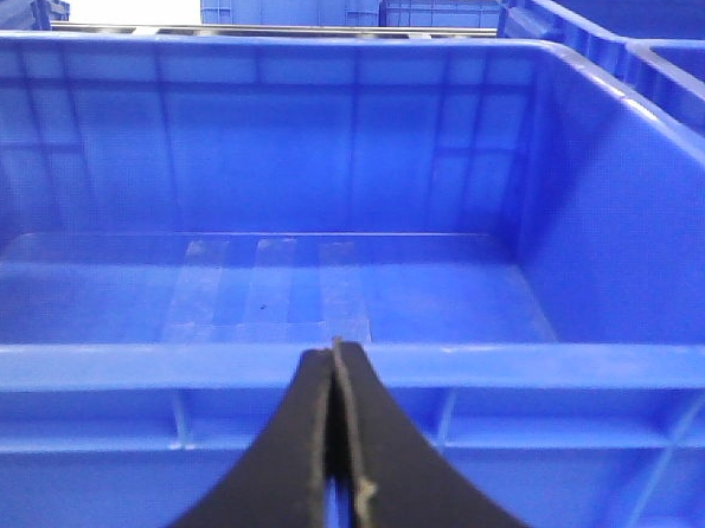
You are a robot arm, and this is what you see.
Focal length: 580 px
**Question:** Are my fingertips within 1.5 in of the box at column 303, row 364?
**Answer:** Yes.

